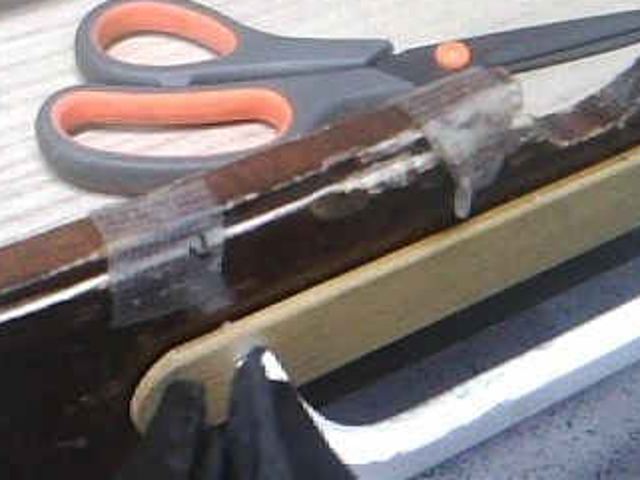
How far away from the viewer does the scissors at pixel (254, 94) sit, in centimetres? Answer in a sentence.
The depth of the scissors at pixel (254, 94) is 26.3 cm.
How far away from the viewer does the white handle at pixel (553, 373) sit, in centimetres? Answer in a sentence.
The depth of the white handle at pixel (553, 373) is 17.9 cm.
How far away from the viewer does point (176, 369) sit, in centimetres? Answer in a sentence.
The depth of point (176, 369) is 16.7 cm.
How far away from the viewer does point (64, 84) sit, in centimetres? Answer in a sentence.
The depth of point (64, 84) is 27.9 cm.
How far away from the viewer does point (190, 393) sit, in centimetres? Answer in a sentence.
The depth of point (190, 393) is 11.3 cm.
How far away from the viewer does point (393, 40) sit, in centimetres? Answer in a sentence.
The depth of point (393, 40) is 29.5 cm.
